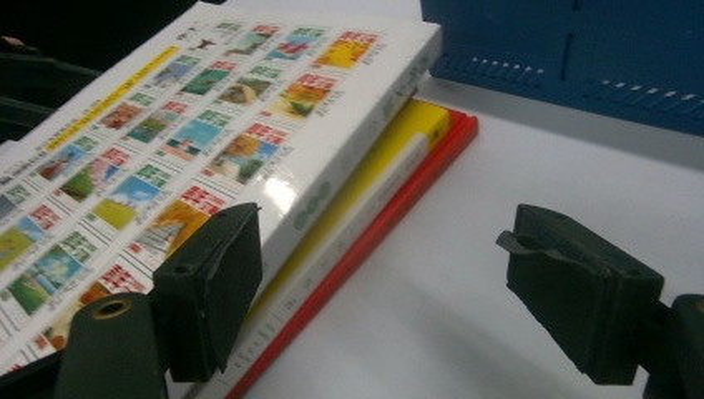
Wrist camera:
**If I'm looking through this camera, how far away is the spot at pixel (210,30)?**
~0.232m

**What's the depth of the yellow book at (399,157) in this frame? (Use 'not visible' if it's out of view.)**
~0.166m

**Locate a picture book and estimate the distance from the camera (meters). (Use 'not visible' if it's out of view.)**
(191,125), 0.178m

**Looking at this photo, what's the depth of the spot at pixel (636,195)?**
~0.152m

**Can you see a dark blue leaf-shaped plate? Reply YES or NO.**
NO

